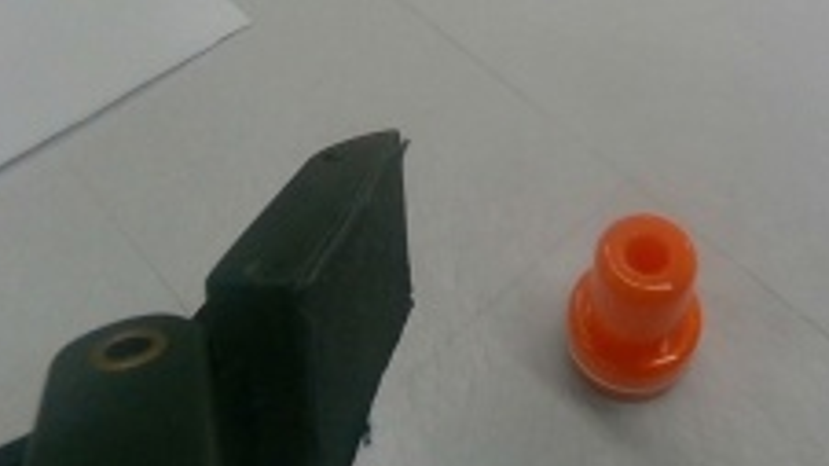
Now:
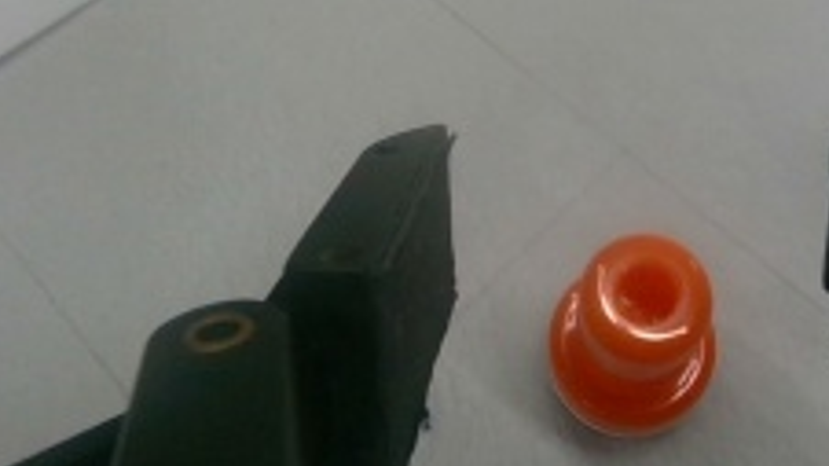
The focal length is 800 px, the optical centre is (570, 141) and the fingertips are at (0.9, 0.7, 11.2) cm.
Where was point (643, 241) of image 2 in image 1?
[641, 219]
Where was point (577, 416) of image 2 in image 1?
[591, 377]
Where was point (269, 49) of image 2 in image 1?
[341, 95]
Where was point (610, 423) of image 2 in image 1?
[618, 379]
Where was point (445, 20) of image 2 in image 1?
[484, 76]
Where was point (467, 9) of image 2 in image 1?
[502, 68]
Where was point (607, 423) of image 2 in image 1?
[615, 379]
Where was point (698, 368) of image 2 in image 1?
[688, 335]
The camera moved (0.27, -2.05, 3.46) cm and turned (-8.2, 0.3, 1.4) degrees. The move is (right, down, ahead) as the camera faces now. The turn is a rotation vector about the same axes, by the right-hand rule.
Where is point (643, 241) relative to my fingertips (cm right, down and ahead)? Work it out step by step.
Same point in image 1: (641, 219)
Lens distortion: small
With the camera's turn undone = (641, 219) rotated by (8.2, -0.3, -1.4) degrees = (637, 103)
Shift in y = 103 - 241 = -138 px
Pixels from centre = 103 - 141 = -38 px
Depth = (focal length * move down - pixels from centre * move ahead) / shift = (800 * (-2.05) - (-38) * 3.46) / (-138) = (-1640 - (-131.48)) / (-138) = -1508.52 / (-138) = 10.9 cm
Right of the camera = (x - centre x) * depth / focal length = (643 - 570) * 10.9 / 800 = 1.0 cm
Down from the camera = (y - centre y) * depth / focal length = (241 - 141) * 10.9 / 800 = 1.4 cm
Offset = (right, down, depth) - fingertips = (1.0, 1.4, 10.9) - (0.9, 0.7, 11.2) = (0.1, 0.7, -0.3) cm
Between the fingers? yes
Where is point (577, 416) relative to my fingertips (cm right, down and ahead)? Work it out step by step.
Same point in image 1: (591, 377)
Lens distortion: small
With the camera's turn undone = (591, 377) rotated by (8.2, -0.3, -1.4) degrees = (590, 256)
Shift in y = 256 - 416 = -160 px
Pixels from centre = 256 - 141 = 115 px
Depth = (focal length * move down - pixels from centre * move ahead) / shift = (800 * (-2.05) - 115 * 3.46) / (-160) = (-1640 - 397.9) / (-160) = -2037.9 / (-160) = 12.7 cm
Right of the camera = (x - centre x) * depth / focal length = (577 - 570) * 12.7 / 800 = 0.1 cm
Down from the camera = (y - centre y) * depth / focal length = (416 - 141) * 12.7 / 800 = 4.4 cm
Offset = (right, down, depth) - fingertips = (0.1, 4.4, 12.7) - (0.9, 0.7, 11.2) = (-0.8, 3.7, 1.5) cm
Between the fingers? no
